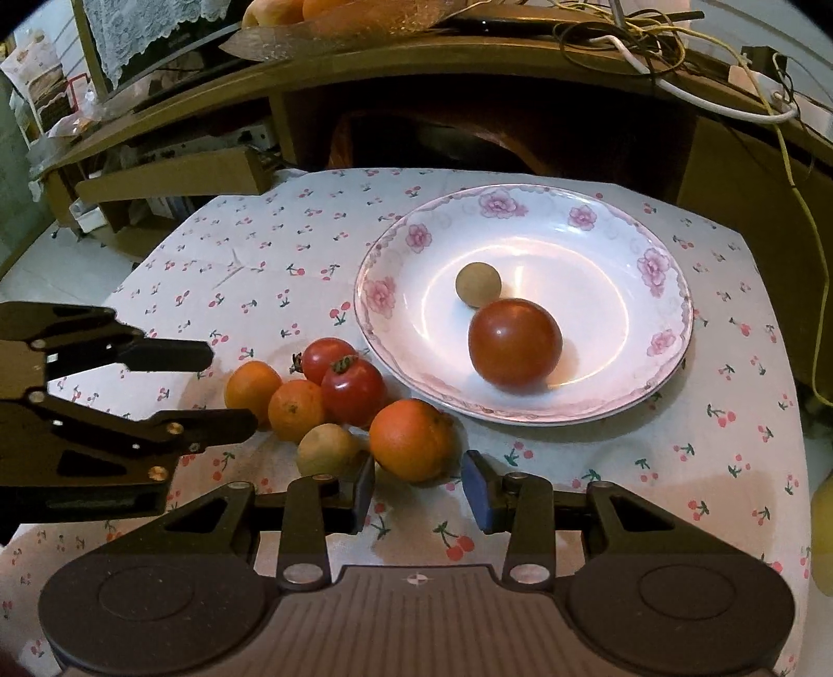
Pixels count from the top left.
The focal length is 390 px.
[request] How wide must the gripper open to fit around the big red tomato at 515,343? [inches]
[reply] 1.7 inches
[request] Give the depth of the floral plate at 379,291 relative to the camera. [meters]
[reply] 0.212 meters
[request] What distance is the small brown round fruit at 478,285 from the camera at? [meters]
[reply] 0.203 meters
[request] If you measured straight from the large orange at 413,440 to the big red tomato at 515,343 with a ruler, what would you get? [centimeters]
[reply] 5.9 centimeters
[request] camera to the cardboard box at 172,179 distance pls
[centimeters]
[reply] 40.9 centimeters
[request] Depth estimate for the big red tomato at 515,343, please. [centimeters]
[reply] 16.1 centimeters
